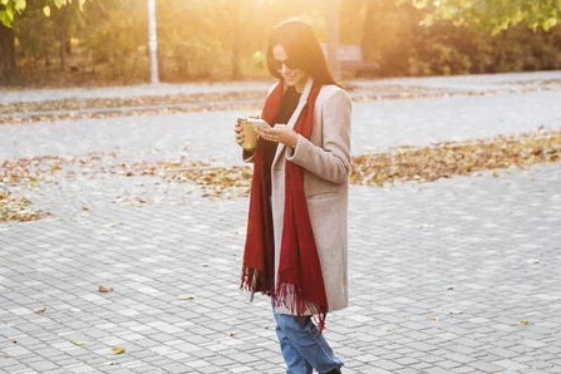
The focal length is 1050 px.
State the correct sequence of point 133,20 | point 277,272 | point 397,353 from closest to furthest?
point 277,272, point 397,353, point 133,20

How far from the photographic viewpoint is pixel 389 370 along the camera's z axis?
5913 millimetres

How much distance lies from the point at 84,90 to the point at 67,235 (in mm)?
22487

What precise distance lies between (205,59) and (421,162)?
23790mm

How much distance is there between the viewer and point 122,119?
74.1ft

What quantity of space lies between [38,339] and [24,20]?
29.9 m

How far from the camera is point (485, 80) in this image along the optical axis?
3494 centimetres

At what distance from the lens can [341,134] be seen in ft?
15.7

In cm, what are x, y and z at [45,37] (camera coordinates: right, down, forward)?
(-814, -520, 3620)

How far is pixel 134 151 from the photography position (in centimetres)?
1680

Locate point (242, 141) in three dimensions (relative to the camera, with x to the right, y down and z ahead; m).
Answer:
(-0.17, -0.21, 4.71)

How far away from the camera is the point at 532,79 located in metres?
34.8

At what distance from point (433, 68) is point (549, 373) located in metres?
34.7

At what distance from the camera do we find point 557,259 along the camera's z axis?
8.75m

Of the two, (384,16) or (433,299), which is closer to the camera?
(433,299)

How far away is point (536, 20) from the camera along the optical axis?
15.4 metres

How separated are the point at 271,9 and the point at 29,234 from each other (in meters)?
30.3

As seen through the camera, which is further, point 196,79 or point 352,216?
point 196,79

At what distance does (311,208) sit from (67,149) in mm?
12790

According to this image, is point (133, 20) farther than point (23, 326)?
Yes

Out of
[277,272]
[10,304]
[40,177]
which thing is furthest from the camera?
[40,177]

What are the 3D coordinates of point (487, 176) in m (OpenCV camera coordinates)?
(2.66, -0.14, 13.58)

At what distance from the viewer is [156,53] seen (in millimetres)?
35196
